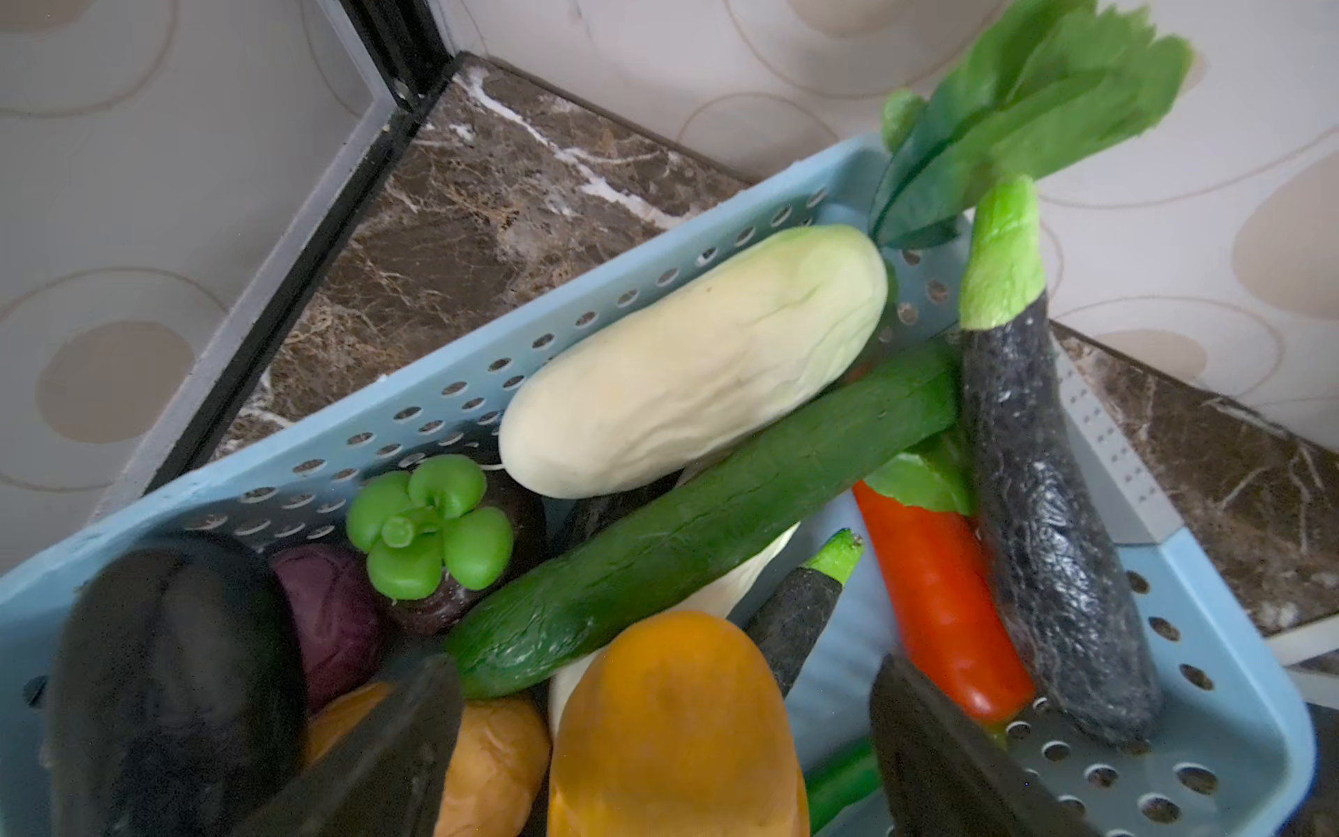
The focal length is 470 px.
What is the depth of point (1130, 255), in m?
0.210
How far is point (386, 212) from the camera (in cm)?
22.5
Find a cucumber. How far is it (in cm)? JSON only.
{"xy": [710, 508], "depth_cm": 13.4}
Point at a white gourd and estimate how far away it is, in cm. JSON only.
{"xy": [696, 363], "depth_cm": 13.3}
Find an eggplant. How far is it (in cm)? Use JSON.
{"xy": [1043, 522], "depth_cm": 13.1}
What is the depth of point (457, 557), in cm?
14.0
